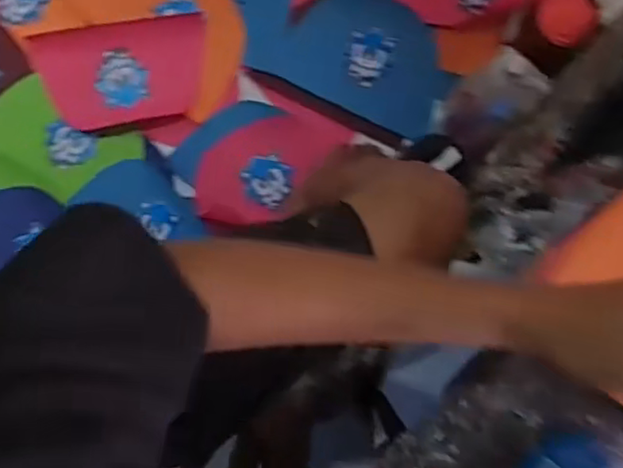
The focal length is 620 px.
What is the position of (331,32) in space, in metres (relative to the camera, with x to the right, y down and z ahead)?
(0.030, -0.349, 1.125)

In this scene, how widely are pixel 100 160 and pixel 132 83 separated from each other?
145 millimetres

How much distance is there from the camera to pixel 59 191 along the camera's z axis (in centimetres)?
105.5

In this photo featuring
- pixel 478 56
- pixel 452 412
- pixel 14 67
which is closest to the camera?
pixel 452 412

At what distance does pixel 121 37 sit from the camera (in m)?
1.075

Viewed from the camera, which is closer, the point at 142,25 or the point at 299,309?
the point at 299,309

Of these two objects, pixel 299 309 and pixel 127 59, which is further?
pixel 127 59

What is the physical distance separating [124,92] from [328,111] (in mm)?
360

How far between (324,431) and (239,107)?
1.992 ft

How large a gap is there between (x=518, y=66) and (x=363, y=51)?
0.287m

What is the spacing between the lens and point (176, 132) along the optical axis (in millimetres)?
1068

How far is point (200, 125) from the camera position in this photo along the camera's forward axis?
1.084 metres

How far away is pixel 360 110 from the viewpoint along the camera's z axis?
3.719 ft

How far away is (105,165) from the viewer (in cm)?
105.8

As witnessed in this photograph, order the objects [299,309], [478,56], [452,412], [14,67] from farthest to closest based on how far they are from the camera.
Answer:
1. [478,56]
2. [14,67]
3. [452,412]
4. [299,309]

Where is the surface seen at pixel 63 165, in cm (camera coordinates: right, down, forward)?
(-42.9, -11.7, 104.9)

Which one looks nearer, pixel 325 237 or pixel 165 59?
pixel 325 237

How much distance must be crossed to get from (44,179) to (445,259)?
0.772 metres

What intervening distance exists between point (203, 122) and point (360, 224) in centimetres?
63.3

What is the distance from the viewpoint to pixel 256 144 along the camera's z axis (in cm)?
111.7

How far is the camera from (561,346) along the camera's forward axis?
1.188 feet

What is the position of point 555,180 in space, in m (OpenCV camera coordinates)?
(0.242, -0.051, 0.656)

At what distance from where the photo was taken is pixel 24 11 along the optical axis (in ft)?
3.465
